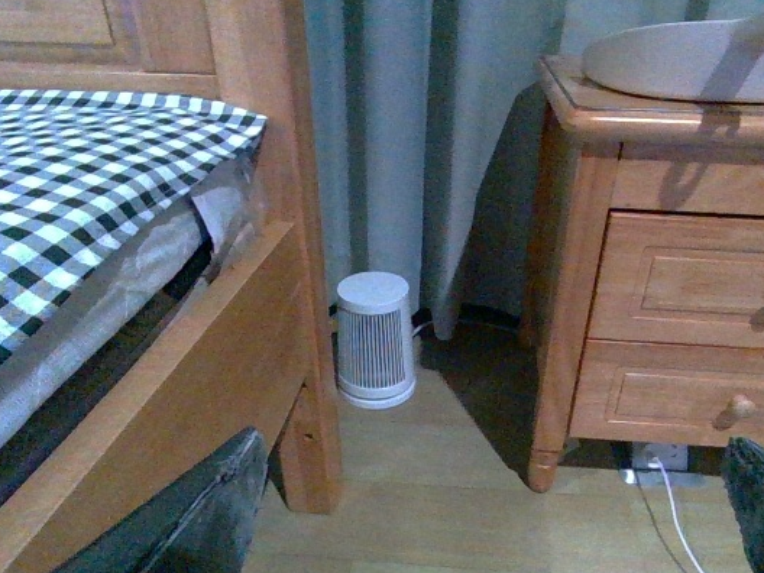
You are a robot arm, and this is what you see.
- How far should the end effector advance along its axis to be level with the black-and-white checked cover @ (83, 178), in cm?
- I'd say 23.3 cm.
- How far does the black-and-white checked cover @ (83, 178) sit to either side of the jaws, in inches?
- 8.0 in left.
